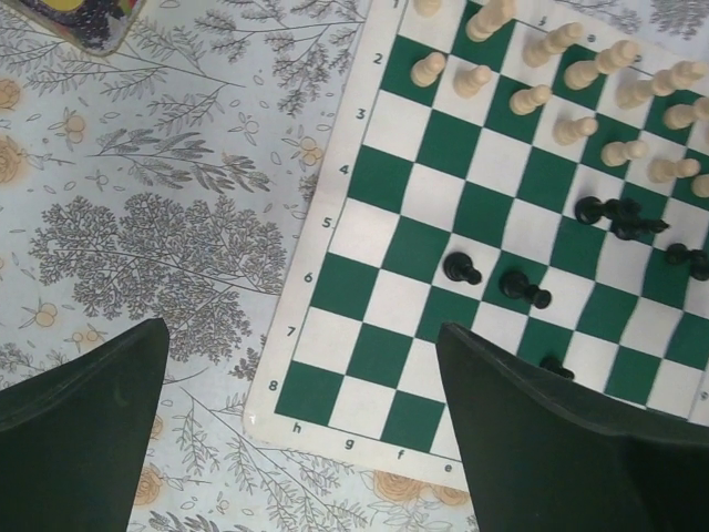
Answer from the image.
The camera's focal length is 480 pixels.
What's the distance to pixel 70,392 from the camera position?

Estimated at 0.084 metres.

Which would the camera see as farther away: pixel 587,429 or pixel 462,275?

Pixel 462,275 is farther.

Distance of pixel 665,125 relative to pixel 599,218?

They're about 0.086 metres apart.

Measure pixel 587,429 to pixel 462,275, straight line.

About 0.238 metres, straight-line.

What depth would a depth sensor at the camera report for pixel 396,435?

The depth is 0.326 metres.

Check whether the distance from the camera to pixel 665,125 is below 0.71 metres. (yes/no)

Yes.

